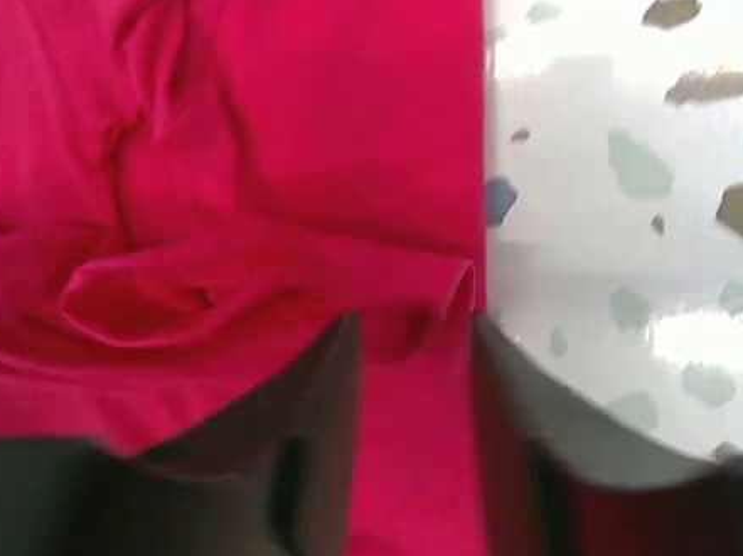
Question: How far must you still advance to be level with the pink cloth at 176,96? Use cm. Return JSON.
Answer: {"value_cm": 6.4}

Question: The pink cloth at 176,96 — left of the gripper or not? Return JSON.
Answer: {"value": true}

